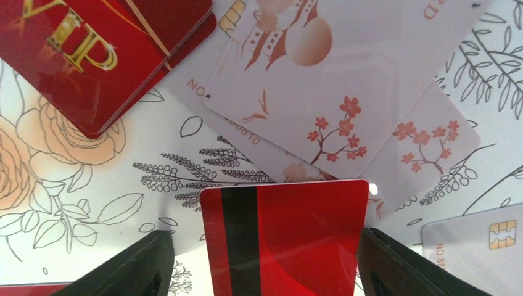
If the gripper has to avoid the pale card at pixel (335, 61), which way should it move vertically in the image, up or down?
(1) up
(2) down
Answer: 2
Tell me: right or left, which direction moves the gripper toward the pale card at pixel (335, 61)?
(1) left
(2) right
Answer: 2
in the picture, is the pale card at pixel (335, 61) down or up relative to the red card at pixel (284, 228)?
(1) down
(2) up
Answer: 2
